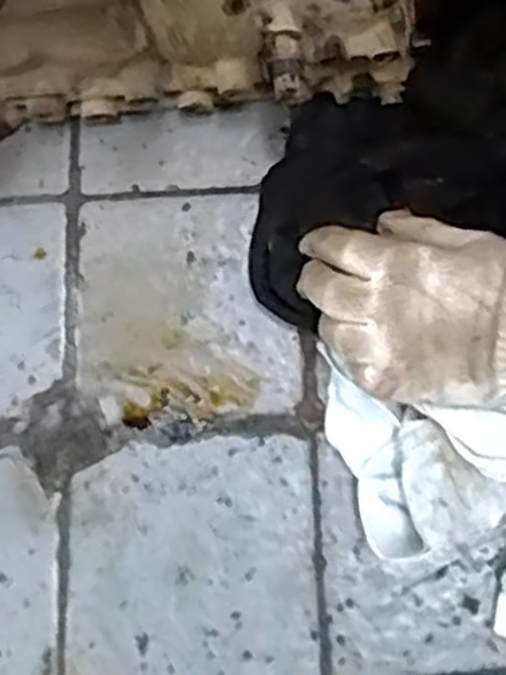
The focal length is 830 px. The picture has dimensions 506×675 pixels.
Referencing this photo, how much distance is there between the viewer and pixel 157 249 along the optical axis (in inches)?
22.74

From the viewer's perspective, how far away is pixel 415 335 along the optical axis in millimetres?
481

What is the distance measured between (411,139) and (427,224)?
0.055m

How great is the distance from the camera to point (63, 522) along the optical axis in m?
0.567

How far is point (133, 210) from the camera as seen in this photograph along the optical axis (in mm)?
581

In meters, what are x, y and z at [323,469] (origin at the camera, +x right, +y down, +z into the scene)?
(0.047, 0.080, 0.560)

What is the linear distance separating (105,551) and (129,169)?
24.3 cm

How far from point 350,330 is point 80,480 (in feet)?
0.653

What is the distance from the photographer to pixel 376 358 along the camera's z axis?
1.610 feet

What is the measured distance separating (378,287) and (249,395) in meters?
0.127

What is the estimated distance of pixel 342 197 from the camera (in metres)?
0.524

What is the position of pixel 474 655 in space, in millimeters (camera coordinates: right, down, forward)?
(137, 188, 544)

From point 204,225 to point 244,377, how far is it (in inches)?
4.13

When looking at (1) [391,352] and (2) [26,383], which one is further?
(2) [26,383]

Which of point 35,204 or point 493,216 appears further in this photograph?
point 35,204

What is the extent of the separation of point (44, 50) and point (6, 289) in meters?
0.162

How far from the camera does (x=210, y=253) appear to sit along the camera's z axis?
22.56 inches

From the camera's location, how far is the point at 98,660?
56.1cm

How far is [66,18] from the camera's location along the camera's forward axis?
1.612 feet

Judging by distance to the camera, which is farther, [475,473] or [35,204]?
[35,204]

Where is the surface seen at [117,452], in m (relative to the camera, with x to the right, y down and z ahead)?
(-0.084, 0.067, 0.570)
